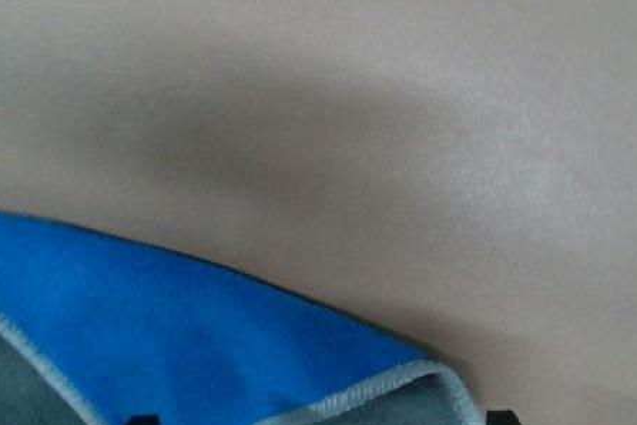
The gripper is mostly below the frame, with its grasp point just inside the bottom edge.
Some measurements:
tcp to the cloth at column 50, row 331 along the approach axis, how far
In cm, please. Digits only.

2.4

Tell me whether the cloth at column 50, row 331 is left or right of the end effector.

left

